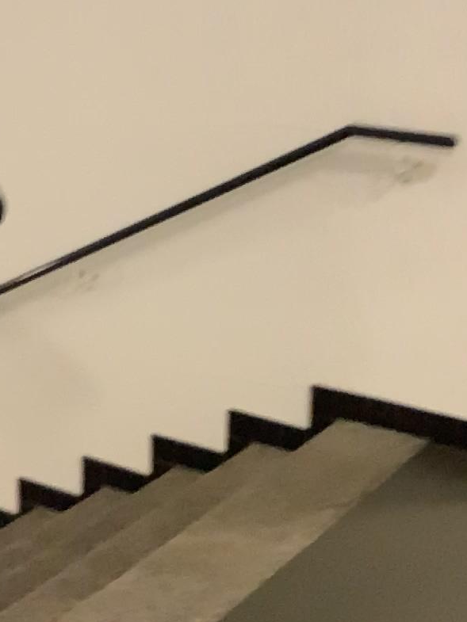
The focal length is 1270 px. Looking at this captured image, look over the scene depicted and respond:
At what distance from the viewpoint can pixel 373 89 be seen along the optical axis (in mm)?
3587

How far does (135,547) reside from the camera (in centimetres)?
325

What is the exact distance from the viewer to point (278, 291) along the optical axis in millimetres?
3901

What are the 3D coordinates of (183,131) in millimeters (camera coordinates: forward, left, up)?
(3930, 154, 548)

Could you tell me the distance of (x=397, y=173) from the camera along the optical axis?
3.61 metres

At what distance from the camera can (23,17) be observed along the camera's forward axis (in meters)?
4.14

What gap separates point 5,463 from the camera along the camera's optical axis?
180 inches

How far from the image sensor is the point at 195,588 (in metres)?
2.89

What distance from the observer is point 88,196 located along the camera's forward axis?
4.17m

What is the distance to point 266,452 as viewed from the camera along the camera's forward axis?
12.4 feet
